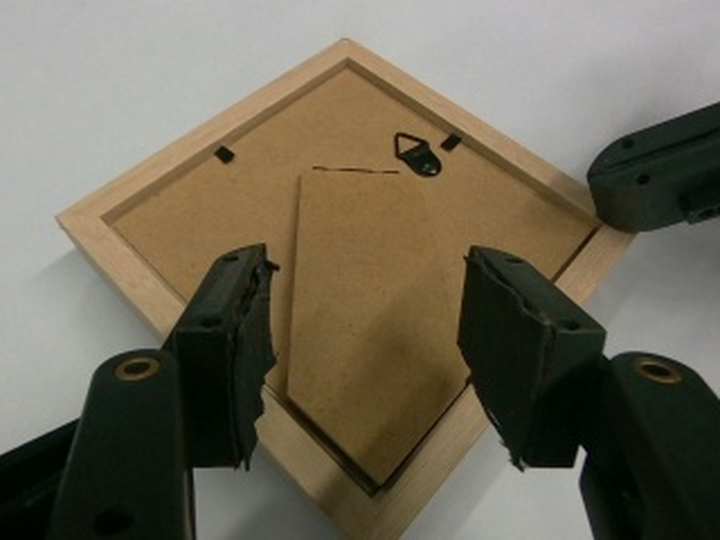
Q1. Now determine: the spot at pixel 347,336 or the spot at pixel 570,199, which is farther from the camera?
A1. spot at pixel 570,199

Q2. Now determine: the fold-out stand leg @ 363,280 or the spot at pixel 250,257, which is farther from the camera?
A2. fold-out stand leg @ 363,280

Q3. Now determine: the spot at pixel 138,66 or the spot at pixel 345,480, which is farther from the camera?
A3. spot at pixel 138,66

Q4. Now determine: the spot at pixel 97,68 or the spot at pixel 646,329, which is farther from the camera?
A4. spot at pixel 97,68

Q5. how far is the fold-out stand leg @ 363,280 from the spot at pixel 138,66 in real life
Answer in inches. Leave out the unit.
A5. 6.0

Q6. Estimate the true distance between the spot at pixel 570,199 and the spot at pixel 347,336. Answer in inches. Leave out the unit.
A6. 3.2

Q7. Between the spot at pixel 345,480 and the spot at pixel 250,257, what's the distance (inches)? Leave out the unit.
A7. 2.0

